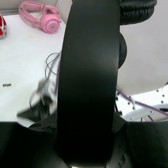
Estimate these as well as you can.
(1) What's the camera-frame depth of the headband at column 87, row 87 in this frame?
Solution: around 60 mm
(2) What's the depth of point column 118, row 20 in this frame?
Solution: around 66 mm
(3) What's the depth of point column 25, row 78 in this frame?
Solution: around 605 mm
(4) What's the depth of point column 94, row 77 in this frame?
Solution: around 59 mm
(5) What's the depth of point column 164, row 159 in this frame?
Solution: around 28 mm
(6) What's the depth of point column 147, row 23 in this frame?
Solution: around 665 mm
